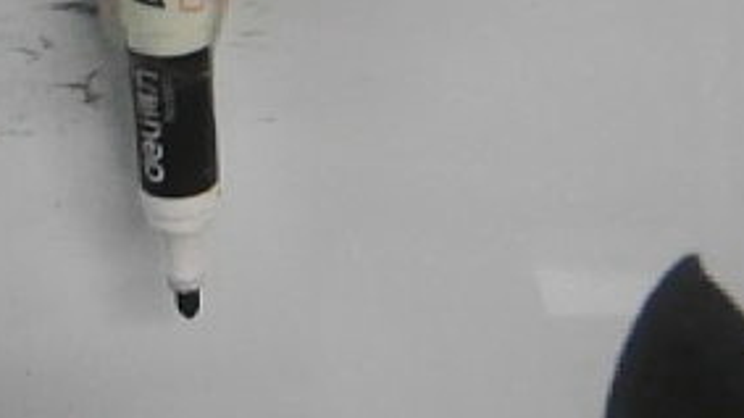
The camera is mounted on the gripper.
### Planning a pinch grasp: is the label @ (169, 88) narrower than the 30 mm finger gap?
yep

